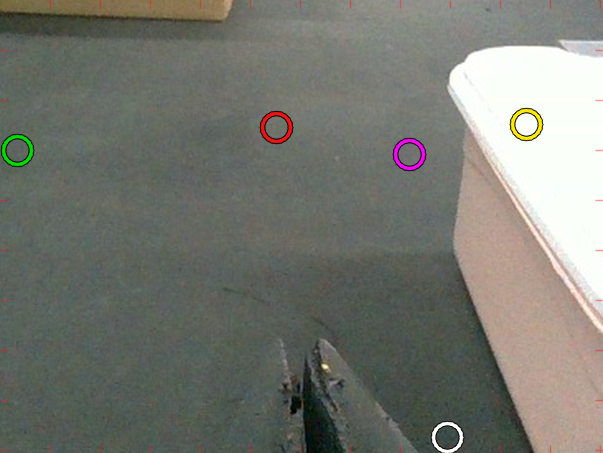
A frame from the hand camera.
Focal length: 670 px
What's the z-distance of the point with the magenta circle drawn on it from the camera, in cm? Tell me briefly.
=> The depth is 71.4 centimetres.
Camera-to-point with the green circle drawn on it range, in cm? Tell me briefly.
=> 67.3 centimetres, roughly.
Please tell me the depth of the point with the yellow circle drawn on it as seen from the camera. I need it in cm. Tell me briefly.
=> Somewhere near 35.9 centimetres.
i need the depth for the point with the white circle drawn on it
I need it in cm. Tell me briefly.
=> Somewhere near 37.9 centimetres.
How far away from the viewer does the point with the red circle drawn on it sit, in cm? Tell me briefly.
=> I'd estimate 76.0 centimetres.
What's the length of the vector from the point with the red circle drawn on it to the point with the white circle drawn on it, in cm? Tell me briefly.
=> The distance is about 45.8 centimetres.
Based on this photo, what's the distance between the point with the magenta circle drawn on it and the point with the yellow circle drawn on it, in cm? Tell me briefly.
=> approx 35.5 centimetres
